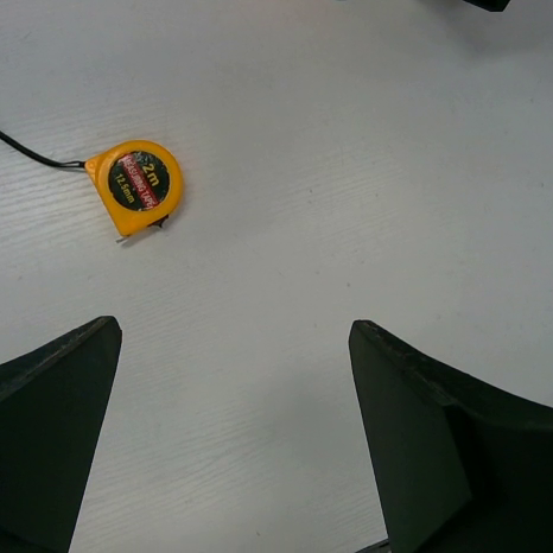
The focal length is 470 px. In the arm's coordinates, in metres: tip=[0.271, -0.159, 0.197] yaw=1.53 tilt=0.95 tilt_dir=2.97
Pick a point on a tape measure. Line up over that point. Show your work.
Tape measure: pixel (137, 182)
Going straight down, the gripper lands at: (199, 313)
Gap right in the picture ≈ -0.044 m
Gap up in the picture ≈ 0.086 m
Picture right, in the arm's axes = (cos(yaw), sin(yaw)) = (cos(1.53), sin(1.53)) = (0.041, 0.999)
Picture up, in the arm's axes = (-sin(yaw), cos(yaw)) = (-0.999, 0.041)
Move = gap right · picture right + gap up · picture up = -0.044 · (0.041, 0.999) + 0.086 · (-0.999, 0.041) = (-0.088, -0.040) m
Goal = tip + move = (0.271, -0.159) + (-0.088, -0.040) = (0.183, -0.199) m
Length of the move = √((-0.088)² + (-0.040)²) = 0.097 m
Lined up before the move (within 0.02 m)? 0.097 ≥ 0.02, so no
